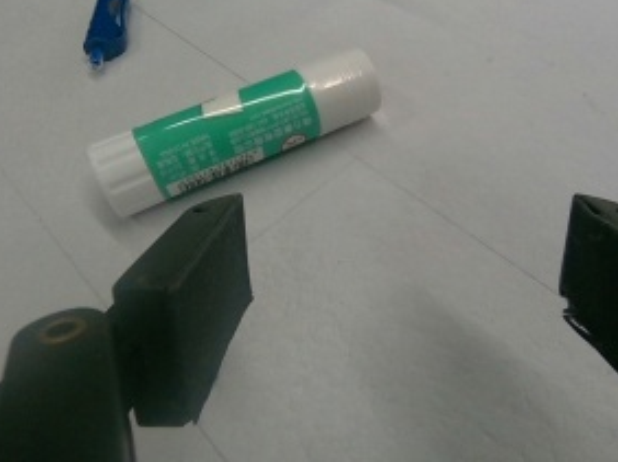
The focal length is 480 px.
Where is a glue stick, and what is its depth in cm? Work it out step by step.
Pixel: (161, 160)
Endpoints: (101, 183), (375, 79)
Span in pixels = sqrt((375 - 101)^2 + (183 - 79)^2) = 293 px
Real span ≈ 9.5 cm
Distance from the camera = focal length * real span / span in pixels = 480 * 9.5 / 293 = 15.6 cm
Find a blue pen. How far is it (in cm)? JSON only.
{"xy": [106, 33], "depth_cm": 21.0}
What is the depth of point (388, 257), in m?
0.147
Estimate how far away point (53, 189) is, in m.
0.166
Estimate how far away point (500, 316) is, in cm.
13.5
